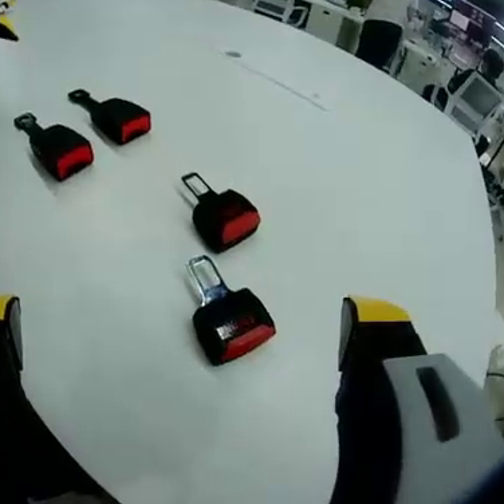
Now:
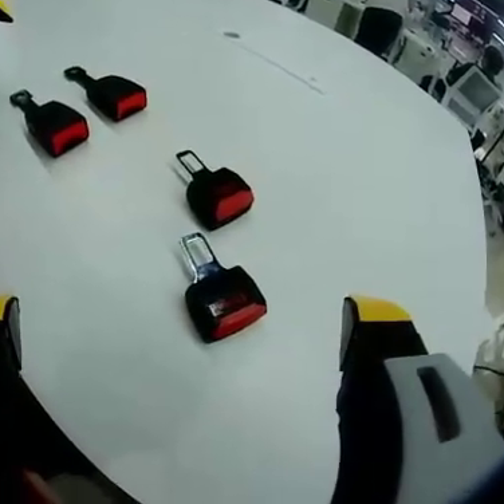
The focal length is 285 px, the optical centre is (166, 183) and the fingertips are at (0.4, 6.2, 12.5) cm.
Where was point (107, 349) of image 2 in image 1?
[115, 371]
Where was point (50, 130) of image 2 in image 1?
[55, 154]
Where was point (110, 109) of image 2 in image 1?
[115, 132]
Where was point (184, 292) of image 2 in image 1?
[191, 316]
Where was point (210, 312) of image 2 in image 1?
[219, 336]
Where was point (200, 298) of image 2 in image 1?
[208, 321]
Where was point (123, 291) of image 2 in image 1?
[131, 314]
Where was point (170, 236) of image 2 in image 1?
[176, 259]
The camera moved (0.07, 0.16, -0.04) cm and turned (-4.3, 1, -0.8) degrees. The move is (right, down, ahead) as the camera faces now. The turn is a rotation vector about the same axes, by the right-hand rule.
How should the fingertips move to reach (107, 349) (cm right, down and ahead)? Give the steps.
Match in image 1: (115, 371)
Lens distortion: too large to triangulate
Estimated depth: about 17.6 cm
Right of the camera: about -4.2 cm
Down from the camera: about 11.9 cm
From the fingertips = (right, down, depth) - fingertips = (-4.2, 11.9, 17.6) - (0.4, 6.2, 12.5) = (-4.6, 5.7, 5.1) cm
Would the fingertips close on that exact spot? no
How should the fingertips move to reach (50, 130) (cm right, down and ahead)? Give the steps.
Match in image 1: (55, 154)
Lens distortion: small
With the camera's turn undone = (55, 154) rotated by (4.3, -1, 0.8) degrees = (49, 130)
Shift in x = 49 - 50 = -1 px, too small to triangulate
Estimated depth: about 27.1 cm
Right of the camera: about -11.9 cm
Down from the camera: about -5.4 cm
From the fingertips = (right, down, depth) - fingertips = (-11.9, -5.4, 27.1) - (0.4, 6.2, 12.5) = (-12.3, -11.6, 14.6) cm
Would the fingertips close on that exact spot? no
